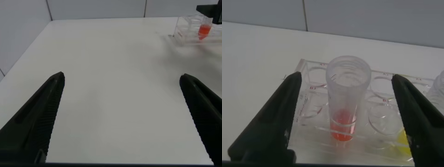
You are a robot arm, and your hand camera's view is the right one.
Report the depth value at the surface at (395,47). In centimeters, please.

~32.5 cm

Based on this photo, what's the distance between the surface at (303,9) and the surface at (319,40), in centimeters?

~7.3 cm

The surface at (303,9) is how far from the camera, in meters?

~0.328 m

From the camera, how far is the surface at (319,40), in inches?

~13.4 in

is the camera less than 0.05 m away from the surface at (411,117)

no

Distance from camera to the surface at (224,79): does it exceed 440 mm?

no

